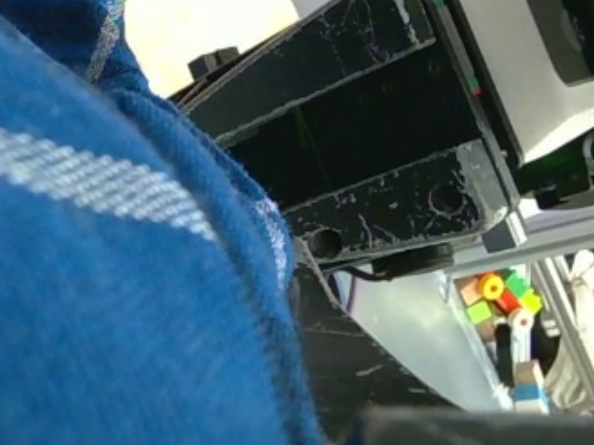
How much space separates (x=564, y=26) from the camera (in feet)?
0.59

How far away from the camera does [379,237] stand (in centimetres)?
20.3

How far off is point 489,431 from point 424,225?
15.8 cm

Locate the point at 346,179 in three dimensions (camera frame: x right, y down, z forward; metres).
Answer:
(0.013, -0.011, 0.204)

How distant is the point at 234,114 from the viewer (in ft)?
0.68

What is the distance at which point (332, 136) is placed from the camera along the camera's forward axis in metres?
0.20

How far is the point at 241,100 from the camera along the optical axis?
0.21 metres

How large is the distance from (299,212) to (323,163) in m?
0.01

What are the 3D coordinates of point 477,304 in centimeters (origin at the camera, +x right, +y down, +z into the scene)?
(21.2, 9.6, 95.0)

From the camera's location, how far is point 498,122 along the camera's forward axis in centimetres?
20.6

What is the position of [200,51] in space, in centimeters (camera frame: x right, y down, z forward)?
(-7.0, -12.3, 55.3)

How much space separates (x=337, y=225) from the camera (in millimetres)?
206

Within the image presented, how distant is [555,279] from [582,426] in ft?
4.78

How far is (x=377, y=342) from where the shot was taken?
10.0 centimetres

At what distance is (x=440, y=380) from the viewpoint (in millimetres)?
88
